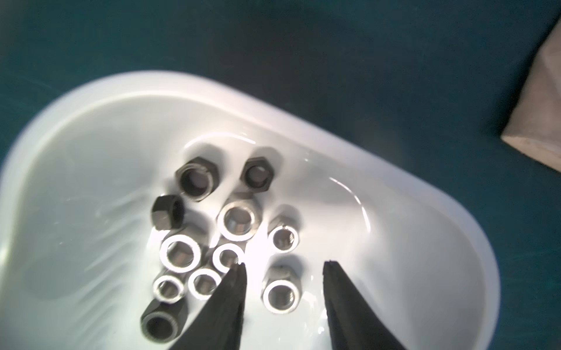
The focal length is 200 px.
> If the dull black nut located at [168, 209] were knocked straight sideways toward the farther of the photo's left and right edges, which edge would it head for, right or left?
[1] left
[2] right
2
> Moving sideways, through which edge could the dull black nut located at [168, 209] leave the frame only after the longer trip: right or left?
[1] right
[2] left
1
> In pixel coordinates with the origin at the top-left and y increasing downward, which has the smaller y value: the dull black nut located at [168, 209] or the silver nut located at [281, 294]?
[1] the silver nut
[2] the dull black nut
2
